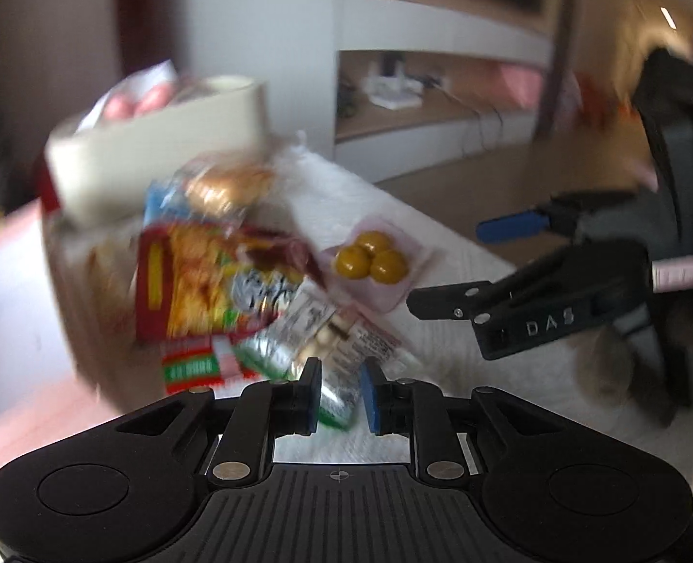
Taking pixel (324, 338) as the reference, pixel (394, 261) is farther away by 66 mm.
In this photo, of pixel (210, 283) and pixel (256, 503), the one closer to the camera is pixel (256, 503).
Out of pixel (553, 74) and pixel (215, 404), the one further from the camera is pixel (553, 74).
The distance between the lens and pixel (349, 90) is 1292 mm.
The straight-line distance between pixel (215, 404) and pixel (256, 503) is 42 mm.
